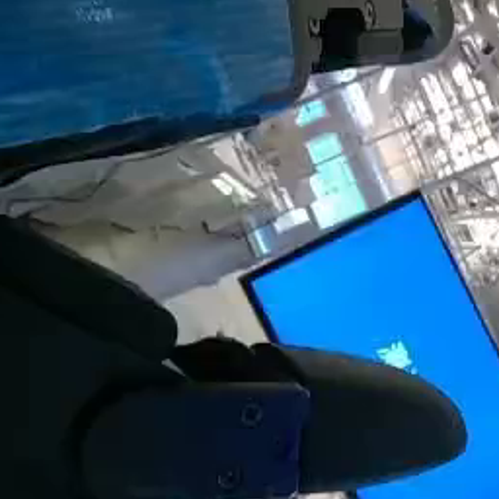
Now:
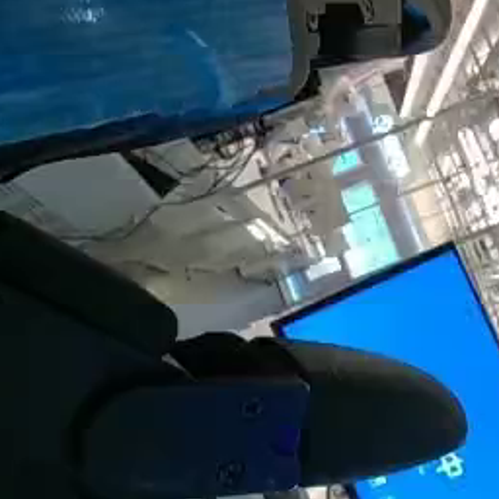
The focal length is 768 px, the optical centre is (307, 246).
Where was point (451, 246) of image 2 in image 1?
[418, 194]
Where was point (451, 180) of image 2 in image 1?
[416, 127]
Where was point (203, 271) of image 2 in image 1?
[170, 228]
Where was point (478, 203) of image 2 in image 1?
[444, 150]
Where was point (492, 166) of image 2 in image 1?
[456, 112]
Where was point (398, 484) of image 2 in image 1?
hidden
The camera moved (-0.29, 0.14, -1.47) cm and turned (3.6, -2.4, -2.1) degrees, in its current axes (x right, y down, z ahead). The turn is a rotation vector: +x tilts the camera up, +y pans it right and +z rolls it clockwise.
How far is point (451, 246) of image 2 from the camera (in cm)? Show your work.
Match in image 1: (418, 194)
Lens distortion: small
Corrected for the turn = (418, 194) rotated by (-3.6, 2.4, 2.1) degrees = (452, 247)
Parallax in x = 452 − 451 = 1 px, too small to triangulate
Depth by eye ≈ 131.7 cm
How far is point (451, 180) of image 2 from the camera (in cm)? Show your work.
Match in image 1: (416, 127)
Lens distortion: small
Corrected for the turn = (416, 127) rotated by (-3.6, 2.4, 2.1) degrees = (451, 180)
Parallax in x = 451 − 451 = 0 px, too small to triangulate
Depth by eye ≈ 569.2 cm
